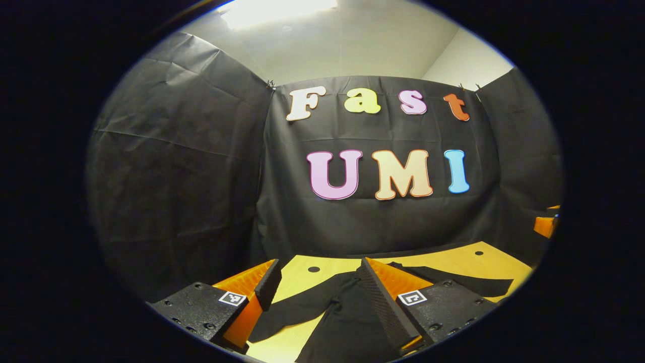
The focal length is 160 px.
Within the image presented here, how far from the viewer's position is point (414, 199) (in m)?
0.72

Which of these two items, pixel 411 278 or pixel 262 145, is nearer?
pixel 411 278

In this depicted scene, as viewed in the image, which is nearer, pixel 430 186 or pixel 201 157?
pixel 201 157

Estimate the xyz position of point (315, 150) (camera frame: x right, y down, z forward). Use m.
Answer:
(-0.040, -0.212, 0.893)

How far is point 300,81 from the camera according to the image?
3.320 feet

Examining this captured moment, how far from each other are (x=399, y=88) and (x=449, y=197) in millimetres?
845

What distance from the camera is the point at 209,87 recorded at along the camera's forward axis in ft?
1.58

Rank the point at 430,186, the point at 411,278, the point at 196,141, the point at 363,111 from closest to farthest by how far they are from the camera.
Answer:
the point at 411,278 → the point at 196,141 → the point at 430,186 → the point at 363,111

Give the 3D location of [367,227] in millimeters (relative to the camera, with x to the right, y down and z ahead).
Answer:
(231, 257, 771)

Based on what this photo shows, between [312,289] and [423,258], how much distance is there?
20.81 inches

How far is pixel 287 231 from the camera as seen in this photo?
87.8 centimetres

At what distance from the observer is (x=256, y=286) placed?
7.9cm

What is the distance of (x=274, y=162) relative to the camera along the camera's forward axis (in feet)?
3.11

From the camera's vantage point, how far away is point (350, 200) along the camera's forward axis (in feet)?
2.64

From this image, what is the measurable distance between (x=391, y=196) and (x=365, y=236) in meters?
0.27

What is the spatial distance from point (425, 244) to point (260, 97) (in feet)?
4.92

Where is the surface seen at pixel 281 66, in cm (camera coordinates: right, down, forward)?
(-34.0, -110.4, 95.4)

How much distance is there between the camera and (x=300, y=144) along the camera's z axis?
3.025ft

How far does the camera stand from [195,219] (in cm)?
45.2

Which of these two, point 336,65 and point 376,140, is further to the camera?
point 336,65

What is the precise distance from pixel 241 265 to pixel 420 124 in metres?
1.33

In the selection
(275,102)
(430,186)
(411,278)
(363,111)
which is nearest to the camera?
(411,278)

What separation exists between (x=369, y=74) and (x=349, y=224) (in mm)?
1164
